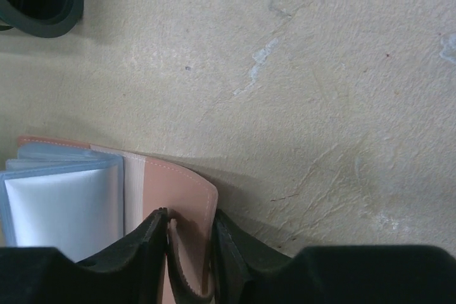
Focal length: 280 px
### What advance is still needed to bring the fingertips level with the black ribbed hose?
61 millimetres.

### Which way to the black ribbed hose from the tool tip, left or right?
Left.

